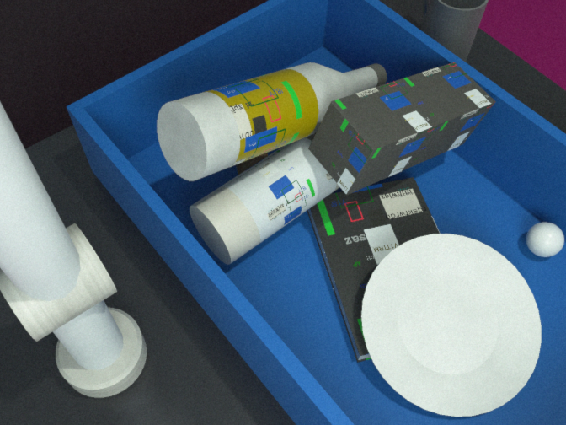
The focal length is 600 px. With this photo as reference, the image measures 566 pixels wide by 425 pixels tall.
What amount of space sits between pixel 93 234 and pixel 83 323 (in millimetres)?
229

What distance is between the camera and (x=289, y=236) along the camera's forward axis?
71.5 centimetres

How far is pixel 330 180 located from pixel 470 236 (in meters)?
0.187

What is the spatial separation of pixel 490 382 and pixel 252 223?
0.948 feet

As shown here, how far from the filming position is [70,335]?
1.682 feet

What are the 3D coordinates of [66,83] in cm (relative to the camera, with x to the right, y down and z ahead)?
(-40.1, -23.7, 110.0)

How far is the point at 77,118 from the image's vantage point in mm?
655

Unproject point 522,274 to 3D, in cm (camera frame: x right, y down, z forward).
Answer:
(27.3, 7.1, 69.5)

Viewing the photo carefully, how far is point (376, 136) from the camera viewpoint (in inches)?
23.08

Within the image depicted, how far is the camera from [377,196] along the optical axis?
2.379 ft

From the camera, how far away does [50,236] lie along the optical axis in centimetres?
38.7

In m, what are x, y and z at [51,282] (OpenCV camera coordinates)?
(-0.166, 0.050, 0.426)

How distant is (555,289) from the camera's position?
0.686m

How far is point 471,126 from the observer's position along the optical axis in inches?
27.56

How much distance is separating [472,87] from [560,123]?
0.215 meters

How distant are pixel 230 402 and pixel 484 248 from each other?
31.2 centimetres

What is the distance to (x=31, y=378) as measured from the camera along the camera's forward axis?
2.029 feet
